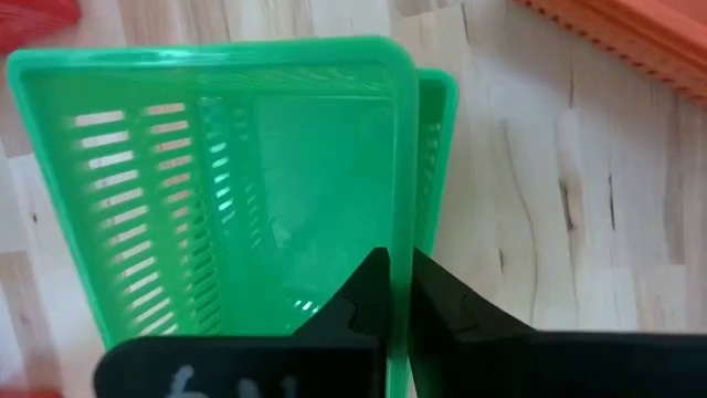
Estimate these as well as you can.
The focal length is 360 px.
Teleop check — nudging the hand 0.9 in forward, would it still be short of the orange basket @ x=652, y=31?
=> yes
Quick one: lateral offset from the jaws to the orange basket @ x=652, y=31? Tell me briefly.
=> Around 4.0 in right.
Tell me the distance from the camera to the green basket @ x=227, y=150. Tell me briefly.
=> Maybe 7.2 in.
Before grasping the green basket @ x=227, y=150, does the gripper need to go left?
=> yes
